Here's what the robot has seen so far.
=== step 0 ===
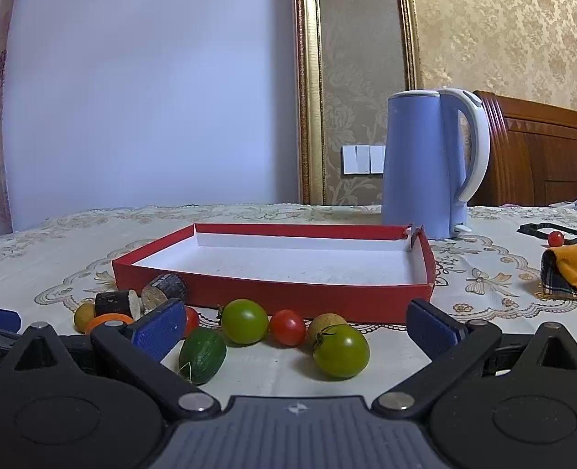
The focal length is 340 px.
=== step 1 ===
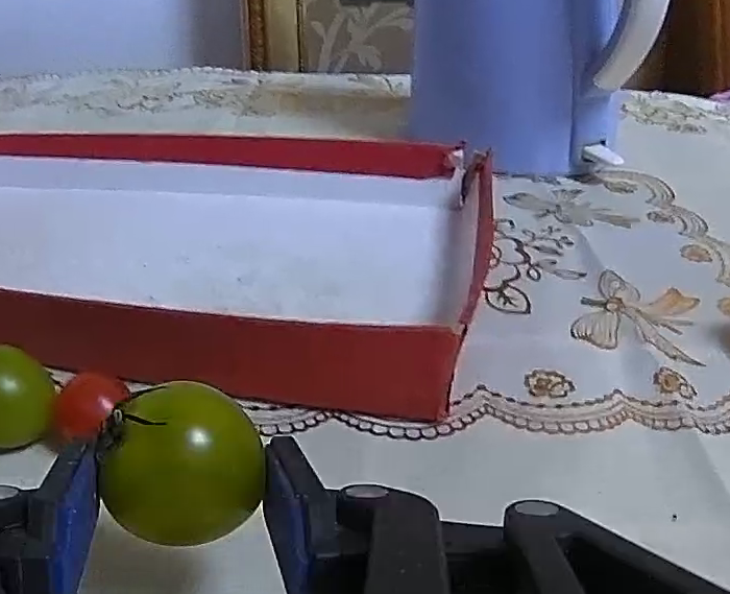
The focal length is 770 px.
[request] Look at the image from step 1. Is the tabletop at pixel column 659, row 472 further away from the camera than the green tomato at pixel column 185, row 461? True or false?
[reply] true
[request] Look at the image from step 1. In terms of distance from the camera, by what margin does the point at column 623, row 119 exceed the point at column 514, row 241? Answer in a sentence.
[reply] The point at column 623, row 119 sits deeper in the scene than the point at column 514, row 241, by 9.4 inches.
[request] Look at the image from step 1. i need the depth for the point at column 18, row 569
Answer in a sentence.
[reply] The camera sees the point at column 18, row 569 at a depth of 3.3 inches.
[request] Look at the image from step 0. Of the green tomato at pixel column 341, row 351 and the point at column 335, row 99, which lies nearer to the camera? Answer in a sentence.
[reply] From the camera's viewpoint, the closer of the green tomato at pixel column 341, row 351 and the point at column 335, row 99 is the green tomato at pixel column 341, row 351.
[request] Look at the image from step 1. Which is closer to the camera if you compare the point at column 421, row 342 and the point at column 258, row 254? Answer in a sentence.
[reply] Between the point at column 421, row 342 and the point at column 258, row 254, the one closer to the camera is the point at column 421, row 342.
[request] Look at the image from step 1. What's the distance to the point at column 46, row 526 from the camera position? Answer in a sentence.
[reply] Measured from the camera, the point at column 46, row 526 is 3.5 inches away.
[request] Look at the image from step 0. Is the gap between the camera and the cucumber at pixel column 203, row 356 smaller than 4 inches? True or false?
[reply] false
